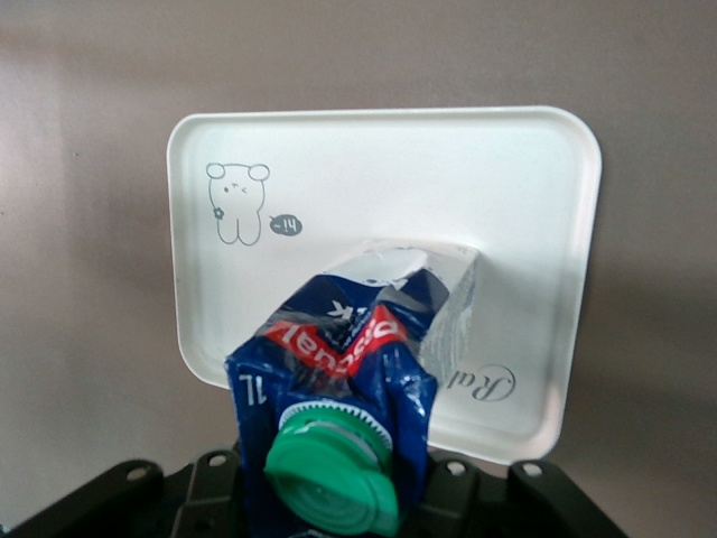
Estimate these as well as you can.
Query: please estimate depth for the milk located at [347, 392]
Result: Roughly 9.7 cm.
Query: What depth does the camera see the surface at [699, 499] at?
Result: Roughly 24.8 cm.
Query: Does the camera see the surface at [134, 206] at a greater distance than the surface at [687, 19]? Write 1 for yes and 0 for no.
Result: 1
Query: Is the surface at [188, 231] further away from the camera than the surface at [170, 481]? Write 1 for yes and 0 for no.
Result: 1
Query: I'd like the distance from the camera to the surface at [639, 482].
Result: Roughly 25.9 cm.
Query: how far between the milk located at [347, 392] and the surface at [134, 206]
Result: Roughly 35.9 cm.
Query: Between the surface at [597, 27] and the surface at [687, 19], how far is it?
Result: Roughly 3.8 cm.
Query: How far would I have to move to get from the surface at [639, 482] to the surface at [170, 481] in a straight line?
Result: Roughly 27.2 cm.
